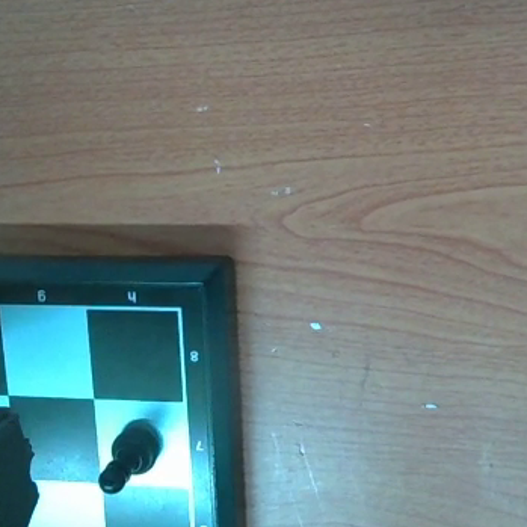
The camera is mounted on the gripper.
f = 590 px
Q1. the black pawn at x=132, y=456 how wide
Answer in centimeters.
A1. Around 1.5 centimeters

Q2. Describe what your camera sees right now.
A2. A corner of a chessboard with a dark border sits at the lower left of a wood-grain surface. A dark chess piece stands on one of its light squares, and another dark object is cut off at the left edge. The rest of the surface is mostly bare, with a few small white flecks and scratches.

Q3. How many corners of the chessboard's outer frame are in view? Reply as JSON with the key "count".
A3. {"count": 1}

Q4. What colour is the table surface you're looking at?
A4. Reddish brown

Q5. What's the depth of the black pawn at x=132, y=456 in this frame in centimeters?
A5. Around 19.2 centimeters

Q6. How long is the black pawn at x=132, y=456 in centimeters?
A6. Around 2.6 centimeters

